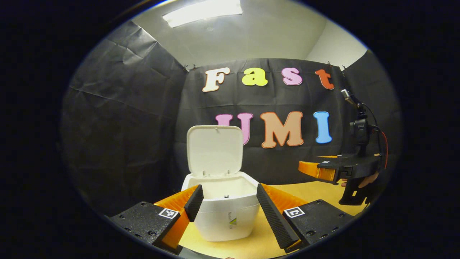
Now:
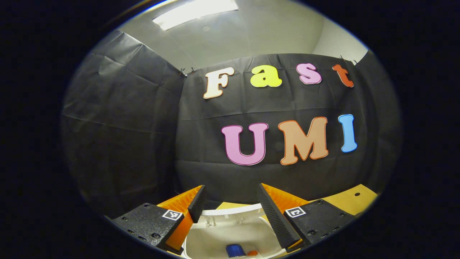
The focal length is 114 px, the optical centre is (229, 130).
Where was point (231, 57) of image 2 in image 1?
[230, 57]
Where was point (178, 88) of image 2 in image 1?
[181, 81]
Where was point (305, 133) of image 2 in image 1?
[282, 123]
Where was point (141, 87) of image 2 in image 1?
[154, 78]
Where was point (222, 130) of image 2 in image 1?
[216, 117]
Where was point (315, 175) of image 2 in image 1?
[292, 160]
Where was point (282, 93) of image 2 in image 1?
[267, 91]
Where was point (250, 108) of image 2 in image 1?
[240, 101]
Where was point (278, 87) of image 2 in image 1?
[264, 86]
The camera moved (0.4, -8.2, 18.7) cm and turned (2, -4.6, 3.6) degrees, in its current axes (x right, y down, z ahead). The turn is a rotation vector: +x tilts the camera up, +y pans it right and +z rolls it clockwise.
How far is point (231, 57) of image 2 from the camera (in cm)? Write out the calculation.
In image 1: (230, 57)
Lens distortion: too large to triangulate
Depth by eye ≈ 162.3 cm
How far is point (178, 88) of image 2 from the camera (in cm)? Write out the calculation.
In image 1: (181, 81)
Lens distortion: too large to triangulate
Depth by eye ≈ 87.8 cm
